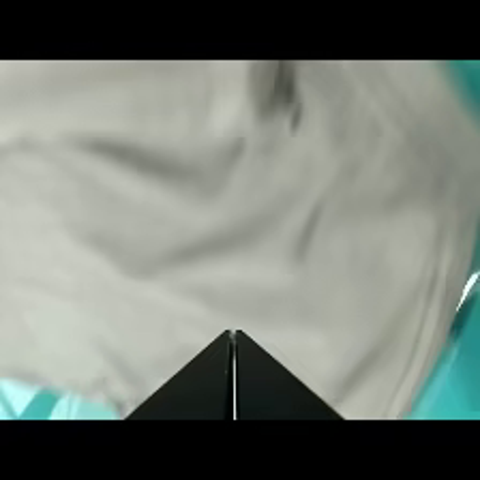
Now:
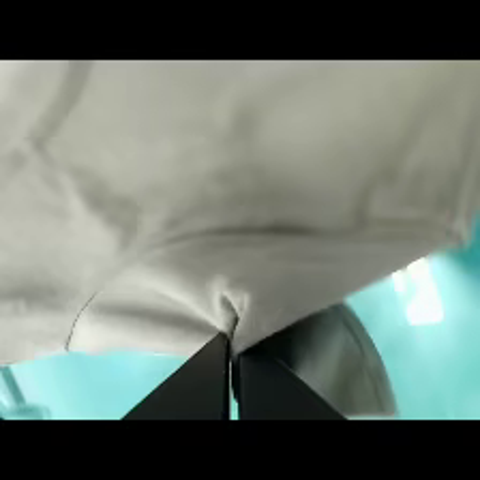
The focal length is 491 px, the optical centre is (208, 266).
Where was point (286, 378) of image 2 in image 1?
on the gripper
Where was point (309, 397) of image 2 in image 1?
on the gripper
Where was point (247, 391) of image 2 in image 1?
on the gripper
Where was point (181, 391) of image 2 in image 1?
on the gripper
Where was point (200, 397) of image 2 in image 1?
on the gripper
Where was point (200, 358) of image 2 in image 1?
on the gripper
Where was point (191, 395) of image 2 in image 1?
on the gripper
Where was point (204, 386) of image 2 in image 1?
on the gripper
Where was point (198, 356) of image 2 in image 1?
on the gripper
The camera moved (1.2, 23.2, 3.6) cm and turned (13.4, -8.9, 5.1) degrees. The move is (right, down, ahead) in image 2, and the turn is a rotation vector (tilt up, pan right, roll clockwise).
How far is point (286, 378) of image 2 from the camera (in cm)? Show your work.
Same point in image 1: it moves with the camera, so can't triangulate
Depth ~ 12.5 cm
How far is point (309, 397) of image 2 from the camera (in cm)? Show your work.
Same point in image 1: it moves with the camera, so can't triangulate
Depth ~ 11.4 cm
